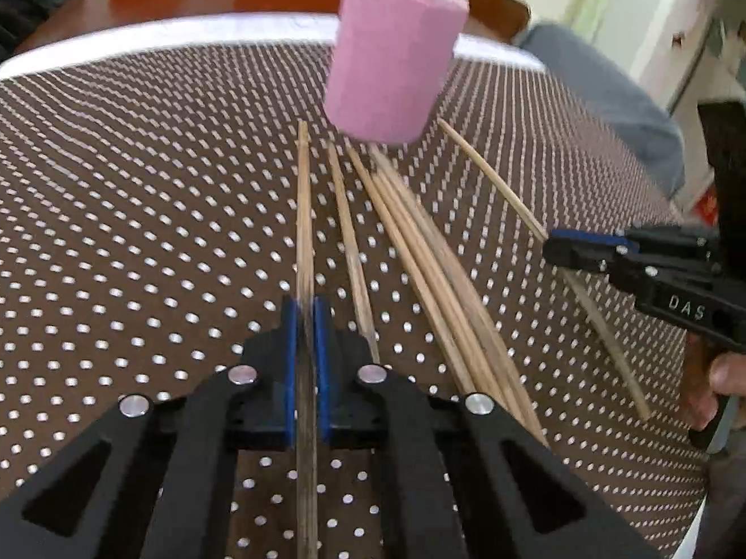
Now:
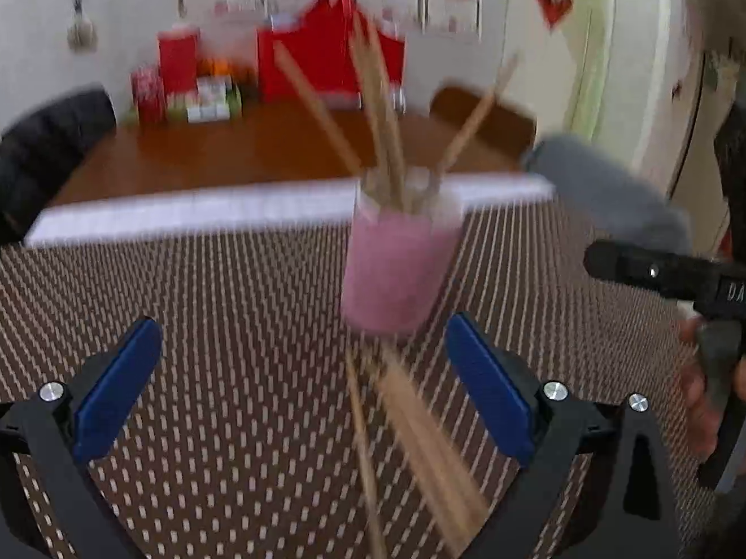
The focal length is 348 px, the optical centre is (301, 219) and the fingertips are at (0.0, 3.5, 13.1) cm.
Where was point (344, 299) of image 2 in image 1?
[329, 102]
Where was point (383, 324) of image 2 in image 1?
[372, 128]
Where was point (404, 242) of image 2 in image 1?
[400, 8]
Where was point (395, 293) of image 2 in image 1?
[389, 79]
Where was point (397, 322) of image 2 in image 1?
[389, 122]
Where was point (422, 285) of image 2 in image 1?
[418, 71]
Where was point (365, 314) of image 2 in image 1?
[354, 109]
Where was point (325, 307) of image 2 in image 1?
[307, 107]
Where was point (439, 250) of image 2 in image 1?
[438, 28]
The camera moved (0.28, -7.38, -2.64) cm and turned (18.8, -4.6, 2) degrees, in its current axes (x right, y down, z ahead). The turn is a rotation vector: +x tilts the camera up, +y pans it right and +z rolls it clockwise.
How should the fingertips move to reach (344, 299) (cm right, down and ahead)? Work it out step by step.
Same point in image 1: (329, 102)
Lens distortion: too large to triangulate
Estimated depth ≈ 27.6 cm
Right of the camera ≈ 3.5 cm
Down from the camera ≈ 6.5 cm
From the fingertips = (right, down, depth) − fingertips = (3.5, 6.5, 27.6) − (0.0, 3.5, 13.1) = (3.5, 3.0, 14.5) cm
Between the fingers? no
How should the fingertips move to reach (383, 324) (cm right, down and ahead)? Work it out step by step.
Same point in image 1: (372, 128)
Lens distortion: too large to triangulate
Estimated depth ≈ 25.5 cm
Right of the camera ≈ 6.4 cm
Down from the camera ≈ 8.1 cm
From the fingertips = (right, down, depth) − fingertips = (6.4, 8.1, 25.5) − (0.0, 3.5, 13.1) = (6.4, 4.6, 12.4) cm
Between the fingers? no
